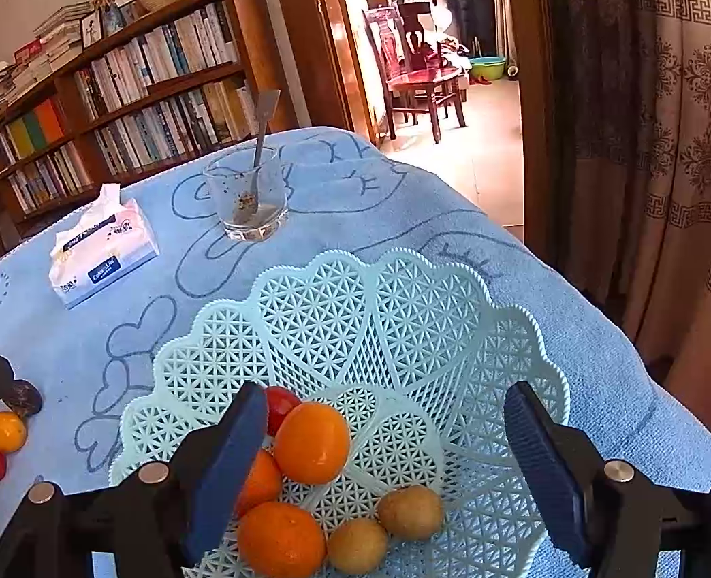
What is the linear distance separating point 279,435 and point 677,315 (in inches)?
36.78

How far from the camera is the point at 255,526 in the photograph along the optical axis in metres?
0.154

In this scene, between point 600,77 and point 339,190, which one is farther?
point 600,77

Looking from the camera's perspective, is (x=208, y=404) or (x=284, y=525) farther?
(x=208, y=404)

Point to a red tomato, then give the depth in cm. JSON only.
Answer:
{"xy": [282, 405], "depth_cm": 21.3}

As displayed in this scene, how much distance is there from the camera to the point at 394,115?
9.475 ft

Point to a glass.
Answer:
[246, 204]

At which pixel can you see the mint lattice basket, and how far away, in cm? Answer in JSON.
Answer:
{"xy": [387, 299], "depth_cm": 23.8}

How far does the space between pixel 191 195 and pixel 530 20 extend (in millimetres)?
551

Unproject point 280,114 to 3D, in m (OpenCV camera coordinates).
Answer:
(-0.244, -0.551, 1.232)

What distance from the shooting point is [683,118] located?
1.701ft

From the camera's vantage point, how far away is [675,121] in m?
0.535

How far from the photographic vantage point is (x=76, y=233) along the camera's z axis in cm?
39.2

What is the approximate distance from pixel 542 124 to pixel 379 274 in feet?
1.742

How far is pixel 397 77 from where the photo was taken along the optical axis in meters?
2.662

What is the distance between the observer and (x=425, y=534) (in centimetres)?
15.4

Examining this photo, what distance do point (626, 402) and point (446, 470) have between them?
94mm

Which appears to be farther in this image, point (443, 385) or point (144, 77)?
point (144, 77)

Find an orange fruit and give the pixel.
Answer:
[4, 430]

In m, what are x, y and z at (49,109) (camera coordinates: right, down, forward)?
(-1.321, -0.747, 1.310)

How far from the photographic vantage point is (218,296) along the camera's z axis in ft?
1.099
